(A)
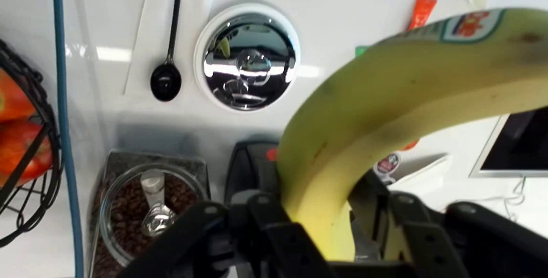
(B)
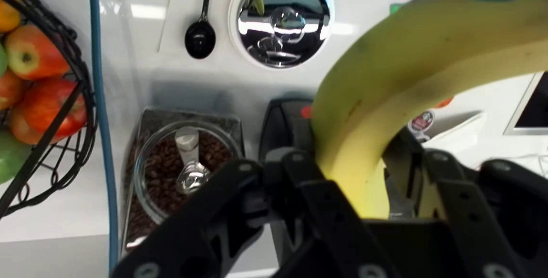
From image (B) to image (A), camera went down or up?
up
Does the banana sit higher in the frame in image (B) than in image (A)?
yes
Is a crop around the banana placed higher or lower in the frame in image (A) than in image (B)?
lower
